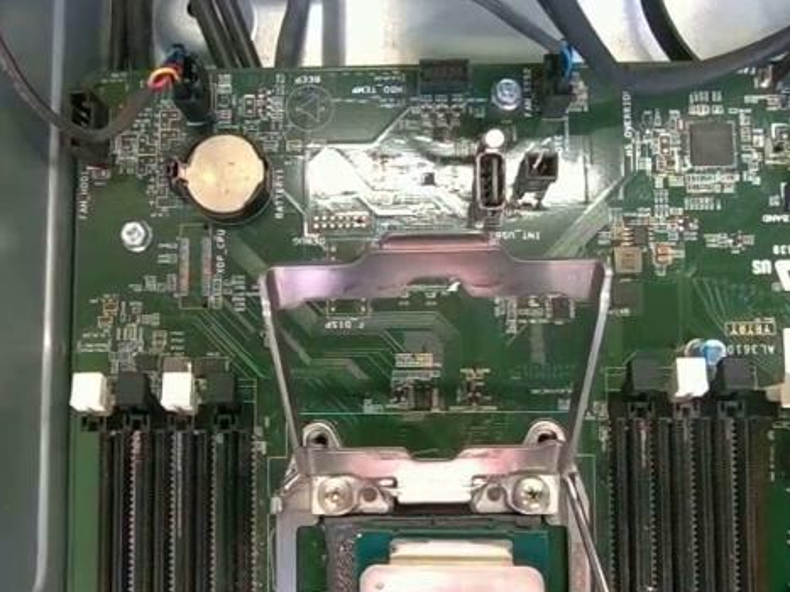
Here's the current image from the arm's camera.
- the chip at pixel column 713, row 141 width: 12 mm
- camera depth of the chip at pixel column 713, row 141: 169 mm
